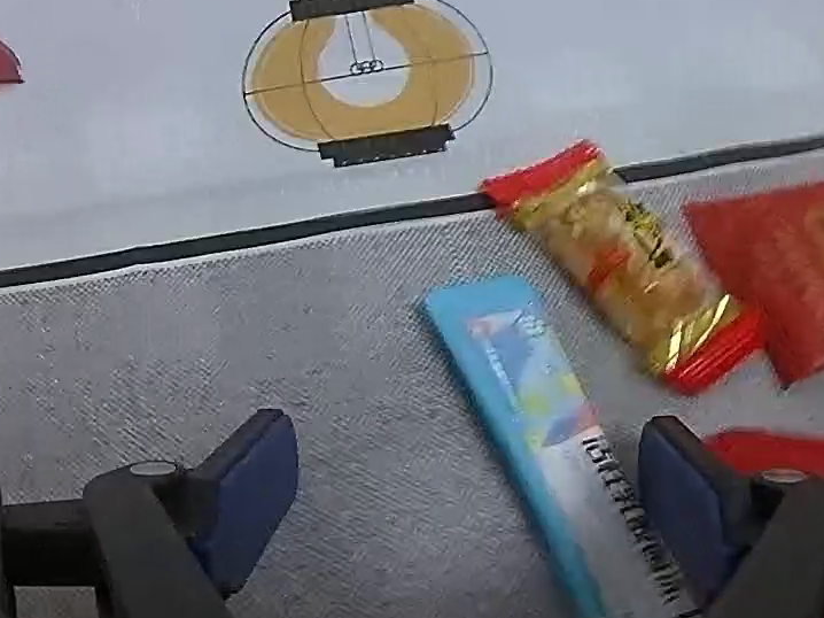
To bring the gold-and-red wrapped snack @ 622,282 over to the long blue bar @ 542,437, does the robot need to move it down or up in the image? -> Down
Is a gripper opening of 1 cm wide enough to fit around the gold-and-red wrapped snack @ 622,282? (Y/N) -> N
To place the gold-and-red wrapped snack @ 622,282 at the horizontal centre of the image, should we move it left or right? -> Left
